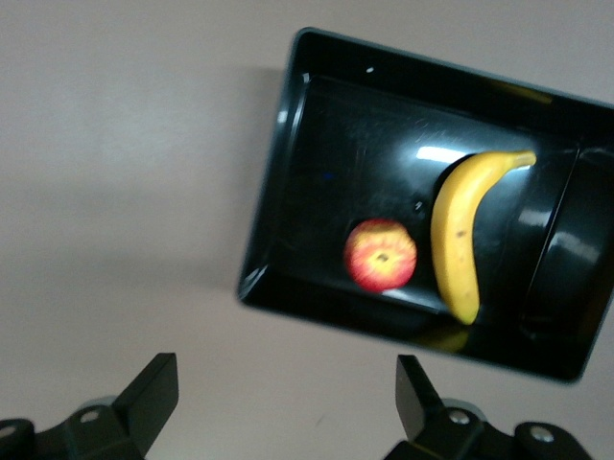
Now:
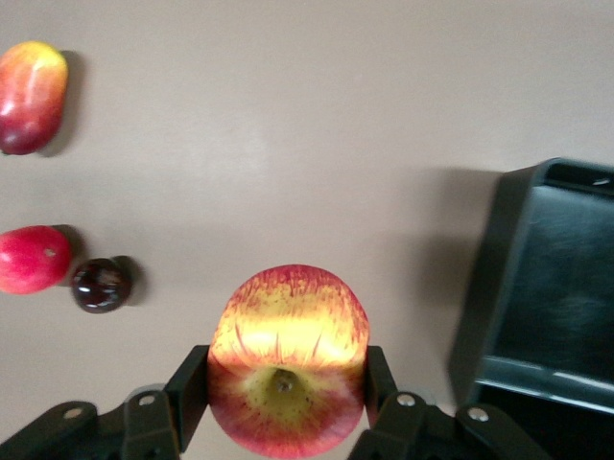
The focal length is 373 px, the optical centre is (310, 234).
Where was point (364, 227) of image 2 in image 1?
[188, 123]
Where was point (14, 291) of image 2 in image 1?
out of view
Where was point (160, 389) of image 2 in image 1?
on the gripper
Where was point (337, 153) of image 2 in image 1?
[163, 50]
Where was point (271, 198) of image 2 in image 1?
[100, 92]
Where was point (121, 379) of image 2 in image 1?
out of view
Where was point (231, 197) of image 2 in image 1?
[62, 89]
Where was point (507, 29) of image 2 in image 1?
out of view
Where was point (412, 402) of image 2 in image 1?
on the gripper
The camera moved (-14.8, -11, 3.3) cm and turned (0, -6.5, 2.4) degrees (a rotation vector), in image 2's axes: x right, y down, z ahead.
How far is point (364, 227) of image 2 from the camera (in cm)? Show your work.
In image 1: (188, 123)
Lens distortion: small
Corrected for the turn = (188, 123) rotated by (0, 6.5, -2.4) degrees = (229, 131)
Shift in x = 229 − 364 = -135 px
Pixels from centre = 229 − 310 = -81 px
Depth = (focal length × move right − pixels from centre × move ahead) ÷ shift = (373 × (-14.8) − (-81) × 3.3) ÷ (-135) = (-5520.4 − (-267.3)) ÷ (-135) = -5253.1 ÷ (-135) = 38.9 cm
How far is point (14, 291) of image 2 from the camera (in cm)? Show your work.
In image 1: out of view, so can't triangulate
Depth by eye ≈ 39.0 cm
